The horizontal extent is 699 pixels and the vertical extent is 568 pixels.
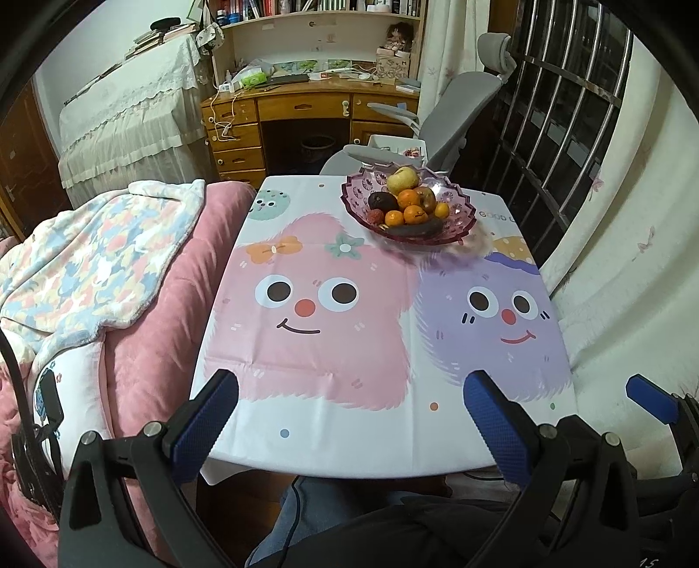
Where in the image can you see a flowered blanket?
(88, 261)

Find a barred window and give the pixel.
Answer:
(568, 109)

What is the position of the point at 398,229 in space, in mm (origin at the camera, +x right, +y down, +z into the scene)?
(91, -122, 478)

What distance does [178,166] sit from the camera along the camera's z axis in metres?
1.24

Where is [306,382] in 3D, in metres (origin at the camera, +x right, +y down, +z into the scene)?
(-0.060, 0.123, 0.369)

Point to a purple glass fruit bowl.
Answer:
[465,218]

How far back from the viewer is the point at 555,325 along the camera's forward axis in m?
0.42

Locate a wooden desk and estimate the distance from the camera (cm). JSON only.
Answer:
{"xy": [305, 109], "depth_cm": 111.9}

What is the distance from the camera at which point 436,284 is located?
47.0 centimetres

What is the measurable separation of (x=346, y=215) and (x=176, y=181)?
55.95 inches

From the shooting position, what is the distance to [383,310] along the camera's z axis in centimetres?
43.7

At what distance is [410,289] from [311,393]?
241 millimetres

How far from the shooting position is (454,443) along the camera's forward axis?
319mm

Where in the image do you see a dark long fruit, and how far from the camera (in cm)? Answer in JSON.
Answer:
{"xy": [415, 227], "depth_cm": 47.4}

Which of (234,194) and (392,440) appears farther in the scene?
(234,194)

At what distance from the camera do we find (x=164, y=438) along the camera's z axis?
0.206 feet

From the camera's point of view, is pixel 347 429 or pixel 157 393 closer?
pixel 347 429

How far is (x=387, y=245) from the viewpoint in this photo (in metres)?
0.52

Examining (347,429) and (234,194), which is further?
(234,194)

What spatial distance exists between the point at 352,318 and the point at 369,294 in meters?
0.05

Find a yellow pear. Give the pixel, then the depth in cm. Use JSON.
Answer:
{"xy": [402, 179], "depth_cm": 52.0}

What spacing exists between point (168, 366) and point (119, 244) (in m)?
0.55

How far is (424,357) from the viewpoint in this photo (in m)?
0.39
